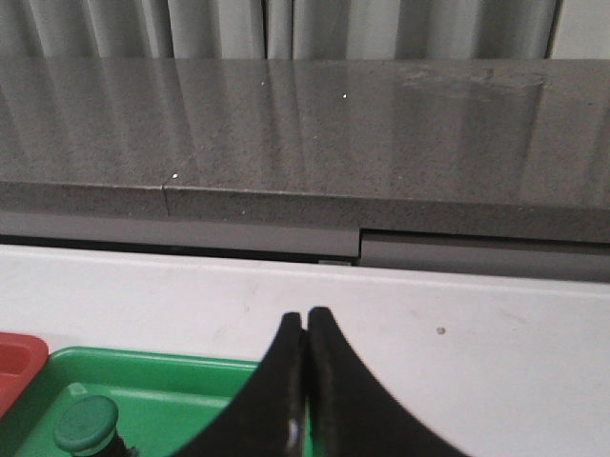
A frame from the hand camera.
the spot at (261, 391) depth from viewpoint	7.8 centimetres
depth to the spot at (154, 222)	57.6 centimetres
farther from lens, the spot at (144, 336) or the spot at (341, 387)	The spot at (144, 336)
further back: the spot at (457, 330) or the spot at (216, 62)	The spot at (216, 62)
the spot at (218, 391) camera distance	40.2 centimetres
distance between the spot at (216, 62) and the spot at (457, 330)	79.3 centimetres
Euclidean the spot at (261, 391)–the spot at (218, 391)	35.1 centimetres
